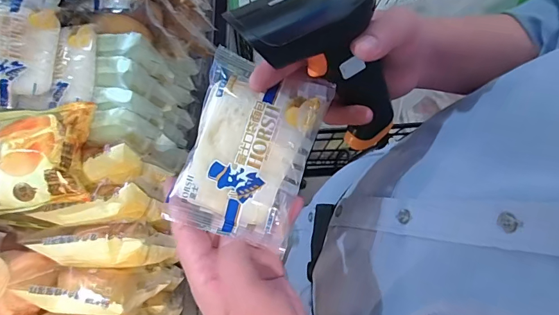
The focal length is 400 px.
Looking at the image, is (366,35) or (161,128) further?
(161,128)

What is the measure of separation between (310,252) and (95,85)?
0.294 metres

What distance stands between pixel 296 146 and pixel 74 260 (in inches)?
9.94

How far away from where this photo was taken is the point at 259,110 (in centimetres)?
27.8

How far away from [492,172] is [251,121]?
0.164m

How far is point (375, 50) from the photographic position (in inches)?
10.26

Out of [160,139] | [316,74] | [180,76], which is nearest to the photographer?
[316,74]

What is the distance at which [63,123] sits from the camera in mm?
376

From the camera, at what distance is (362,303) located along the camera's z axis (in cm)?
30.9

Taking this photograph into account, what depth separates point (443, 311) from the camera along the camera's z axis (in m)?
0.247

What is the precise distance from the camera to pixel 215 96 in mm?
281

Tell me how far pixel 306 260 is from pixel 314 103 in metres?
0.205

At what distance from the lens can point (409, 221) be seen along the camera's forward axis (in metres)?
0.298

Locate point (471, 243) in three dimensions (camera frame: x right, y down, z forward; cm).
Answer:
(12.0, 5.4, 25.1)

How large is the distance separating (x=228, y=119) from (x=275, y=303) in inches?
5.02

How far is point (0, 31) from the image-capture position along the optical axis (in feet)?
1.275

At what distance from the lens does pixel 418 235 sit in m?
0.287

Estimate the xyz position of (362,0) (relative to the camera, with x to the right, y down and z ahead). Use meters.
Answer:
(0.053, -0.101, 0.258)

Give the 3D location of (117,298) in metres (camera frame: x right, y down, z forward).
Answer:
(-0.148, 0.128, 0.355)

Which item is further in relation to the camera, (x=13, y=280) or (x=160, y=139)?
(x=160, y=139)

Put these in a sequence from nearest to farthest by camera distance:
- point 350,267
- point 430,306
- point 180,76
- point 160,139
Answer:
point 430,306
point 350,267
point 160,139
point 180,76

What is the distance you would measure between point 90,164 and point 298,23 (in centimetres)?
26.3

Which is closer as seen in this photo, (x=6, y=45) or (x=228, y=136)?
(x=228, y=136)
